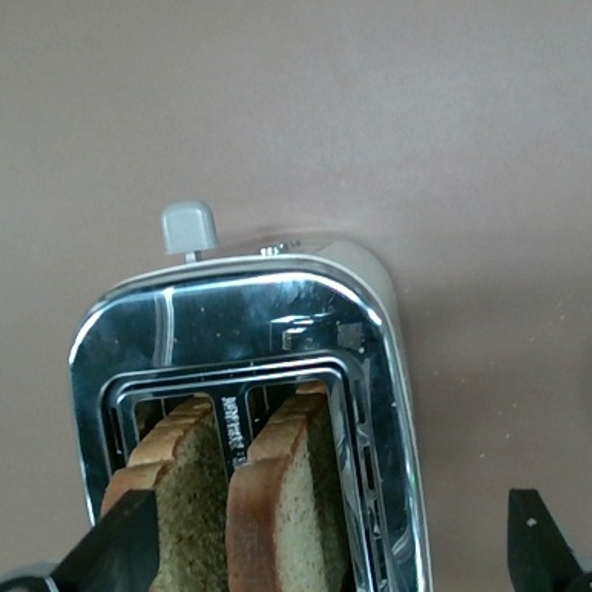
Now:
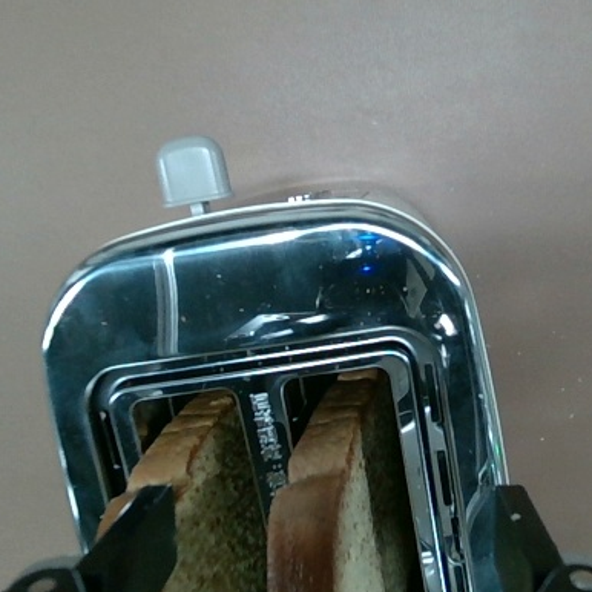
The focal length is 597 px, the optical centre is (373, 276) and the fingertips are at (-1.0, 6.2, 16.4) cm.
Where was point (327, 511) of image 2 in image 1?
[272, 481]
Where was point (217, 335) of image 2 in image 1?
[199, 352]
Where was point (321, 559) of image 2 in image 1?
[265, 515]
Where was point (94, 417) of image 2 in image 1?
[105, 413]
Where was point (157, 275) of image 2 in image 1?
[157, 306]
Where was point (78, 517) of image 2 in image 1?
[88, 490]
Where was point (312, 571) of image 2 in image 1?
[257, 522]
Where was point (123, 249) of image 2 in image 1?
[133, 287]
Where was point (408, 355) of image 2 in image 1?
[341, 372]
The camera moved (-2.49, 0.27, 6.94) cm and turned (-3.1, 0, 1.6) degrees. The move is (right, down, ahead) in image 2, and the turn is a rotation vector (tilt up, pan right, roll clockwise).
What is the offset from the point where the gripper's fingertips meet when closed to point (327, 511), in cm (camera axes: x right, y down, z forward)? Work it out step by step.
Same point in image 1: (272, 481)
Lens distortion: small
Without the rotation = (272, 481) rotated by (3.1, 0, -1.6) degrees = (279, 448)
Shift in y = 448 - 511 = -63 px
Pixels from centre = 448 - 276 = 172 px
Depth = (focal length × move down - pixels from centre × move ahead) / shift = (597 × 0.27 - 172 × 6.94) / (-63) = (161.19 - 1193.68) / (-63) = -1032.49 / (-63) = 16.4 cm
Right of the camera = (x - centre x) × depth / focal length = (327 - 373) × 16.4 / 597 = -1.3 cm
Down from the camera = (y - centre y) × depth / focal length = (511 - 276) × 16.4 / 597 = 6.5 cm
Offset = (right, down, depth) - fingertips = (-1.3, 6.5, 16.4) - (-1.0, 6.2, 16.4) = (-0.3, 0.3, 0.0) cm
Would the fingertips close on that exact spot? yes
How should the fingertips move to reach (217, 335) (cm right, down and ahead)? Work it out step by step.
Same point in image 1: (199, 352)
Lens distortion: small
Without the rotation = (199, 352) rotated by (3.1, 0, -1.6) degrees = (202, 324)
Shift in x = 202 - 217 = -15 px
Pixels from centre = 202 - 373 = -171 px
Depth = (focal length × move right - pixels from centre × move ahead) / shift = (597 × (-2.49) - (-171) × 6.94) / (-15) = (-1486.53 - (-1186.74)) / (-15) = -299.79 / (-15) = 20.0 cm
Right of the camera = (x - centre x) × depth / focal length = (217 - 373) × 20.0 / 597 = -5.2 cm
Down from the camera = (y - centre y) × depth / focal length = (335 - 276) × 20.0 / 597 = 2.0 cm
Offset = (right, down, depth) - fingertips = (-5.2, 2.0, 20.0) - (-1.0, 6.2, 16.4) = (-4.2, -4.2, 3.6) cm
Would the fingertips close on that exact spot? no
